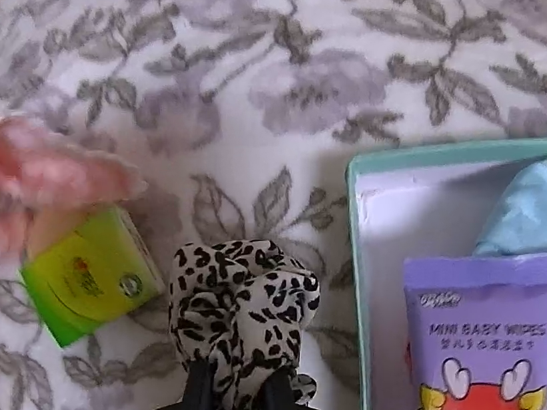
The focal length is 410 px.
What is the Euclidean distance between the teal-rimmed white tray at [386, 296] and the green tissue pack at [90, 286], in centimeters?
About 13.2 centimeters.
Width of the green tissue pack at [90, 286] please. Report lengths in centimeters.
About 4.7 centimeters.
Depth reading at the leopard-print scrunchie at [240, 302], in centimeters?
About 12.4 centimeters.
